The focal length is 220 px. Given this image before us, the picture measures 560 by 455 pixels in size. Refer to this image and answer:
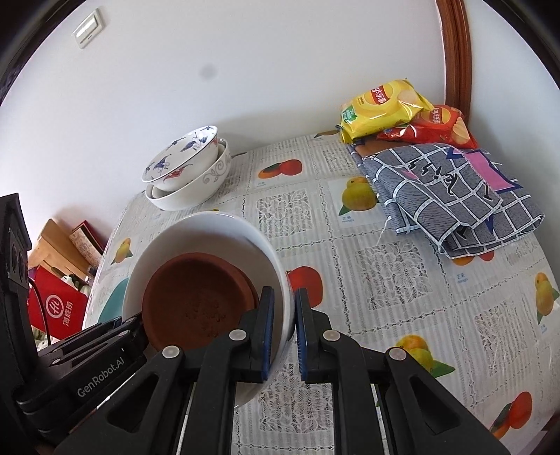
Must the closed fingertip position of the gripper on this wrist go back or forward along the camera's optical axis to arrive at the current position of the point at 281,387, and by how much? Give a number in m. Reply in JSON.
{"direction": "forward", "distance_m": 0.051}

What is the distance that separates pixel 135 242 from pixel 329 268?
40.7 cm

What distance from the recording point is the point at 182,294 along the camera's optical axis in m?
0.123

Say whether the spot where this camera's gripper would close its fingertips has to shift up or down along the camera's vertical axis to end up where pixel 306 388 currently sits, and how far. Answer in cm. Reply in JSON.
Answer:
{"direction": "down", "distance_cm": 11.1}

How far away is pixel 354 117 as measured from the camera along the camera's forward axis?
33.1cm

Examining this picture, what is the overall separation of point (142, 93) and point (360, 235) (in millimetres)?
544

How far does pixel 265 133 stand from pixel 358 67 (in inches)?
10.77

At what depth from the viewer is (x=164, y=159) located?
16.25 inches

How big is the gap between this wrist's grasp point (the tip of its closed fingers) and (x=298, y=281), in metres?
0.121

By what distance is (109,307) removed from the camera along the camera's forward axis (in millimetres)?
259

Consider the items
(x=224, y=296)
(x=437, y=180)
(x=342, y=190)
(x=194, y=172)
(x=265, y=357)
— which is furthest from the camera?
(x=194, y=172)

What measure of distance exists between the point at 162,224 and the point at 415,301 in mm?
455

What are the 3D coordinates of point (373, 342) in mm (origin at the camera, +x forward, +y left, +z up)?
(185, -89, -104)

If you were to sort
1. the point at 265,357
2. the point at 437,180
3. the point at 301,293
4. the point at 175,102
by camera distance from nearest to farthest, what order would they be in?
the point at 265,357, the point at 301,293, the point at 437,180, the point at 175,102

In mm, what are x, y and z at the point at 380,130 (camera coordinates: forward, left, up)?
(329, -176, 198)

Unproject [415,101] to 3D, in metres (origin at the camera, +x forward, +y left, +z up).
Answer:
(0.257, -0.219, 0.231)

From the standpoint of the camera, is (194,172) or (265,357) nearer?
(265,357)

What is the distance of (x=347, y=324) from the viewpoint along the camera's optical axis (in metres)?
0.204

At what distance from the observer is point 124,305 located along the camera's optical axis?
0.118 metres

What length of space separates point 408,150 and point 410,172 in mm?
44

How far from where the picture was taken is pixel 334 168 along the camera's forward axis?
1.174ft

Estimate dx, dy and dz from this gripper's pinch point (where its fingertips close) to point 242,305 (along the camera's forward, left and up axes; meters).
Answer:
(-0.012, 0.025, -0.001)

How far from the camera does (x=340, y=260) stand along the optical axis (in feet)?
0.821

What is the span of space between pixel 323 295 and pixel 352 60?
470 mm

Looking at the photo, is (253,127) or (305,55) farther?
(253,127)

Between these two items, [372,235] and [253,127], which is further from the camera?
[253,127]

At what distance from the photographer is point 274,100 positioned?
15.81 inches
